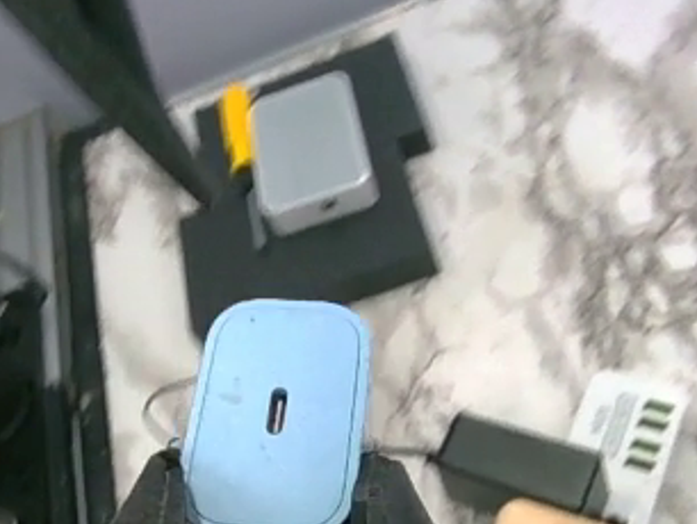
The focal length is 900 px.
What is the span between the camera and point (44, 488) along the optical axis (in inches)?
20.99

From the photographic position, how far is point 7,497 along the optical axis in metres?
0.54

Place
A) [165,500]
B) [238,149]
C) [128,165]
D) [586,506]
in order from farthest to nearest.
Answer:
1. [128,165]
2. [238,149]
3. [586,506]
4. [165,500]

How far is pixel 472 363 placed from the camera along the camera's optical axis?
513 mm

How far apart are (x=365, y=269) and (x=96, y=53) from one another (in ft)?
1.32

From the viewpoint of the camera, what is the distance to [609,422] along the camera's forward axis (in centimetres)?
43.7

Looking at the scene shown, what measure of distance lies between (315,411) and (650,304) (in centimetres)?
40.5

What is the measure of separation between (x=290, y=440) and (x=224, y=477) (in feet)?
0.04

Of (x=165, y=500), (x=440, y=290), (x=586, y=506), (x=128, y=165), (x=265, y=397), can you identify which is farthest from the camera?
(x=128, y=165)

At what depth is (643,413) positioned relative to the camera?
1.428 ft

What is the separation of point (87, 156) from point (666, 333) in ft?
1.52

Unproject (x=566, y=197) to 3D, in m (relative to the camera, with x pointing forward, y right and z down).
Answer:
(0.564, 0.135, -0.039)

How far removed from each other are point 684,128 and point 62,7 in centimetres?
49.8

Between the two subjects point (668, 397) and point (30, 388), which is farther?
point (30, 388)

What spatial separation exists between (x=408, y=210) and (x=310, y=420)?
0.43 metres

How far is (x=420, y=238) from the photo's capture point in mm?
546

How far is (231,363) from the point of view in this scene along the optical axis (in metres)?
0.14

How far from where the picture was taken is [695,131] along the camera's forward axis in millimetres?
566

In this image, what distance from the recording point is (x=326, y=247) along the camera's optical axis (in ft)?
1.84

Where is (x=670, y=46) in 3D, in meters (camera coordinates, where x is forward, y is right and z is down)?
(0.614, 0.214, -0.141)

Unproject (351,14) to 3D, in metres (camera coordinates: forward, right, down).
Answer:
(0.771, 0.002, -0.204)

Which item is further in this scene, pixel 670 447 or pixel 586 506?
pixel 670 447

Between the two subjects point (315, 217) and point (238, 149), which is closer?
point (315, 217)
